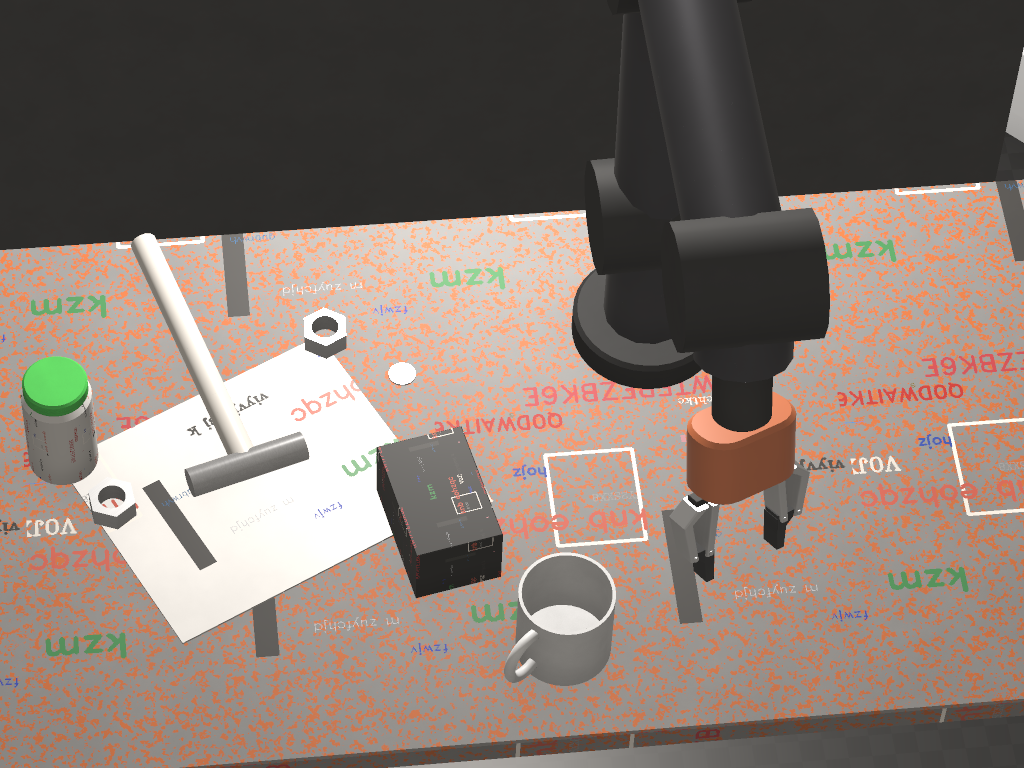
The real-world distance between the box at (439, 512) and the spot at pixel (210, 287) is approximately 0.4 meters.
In this image, the depth of the box at (439, 512) is roughly 3.2 meters.
Between the spot at pixel (995, 73) and the nut at (323, 343), the greater distance from the camera belongs to the spot at pixel (995, 73).
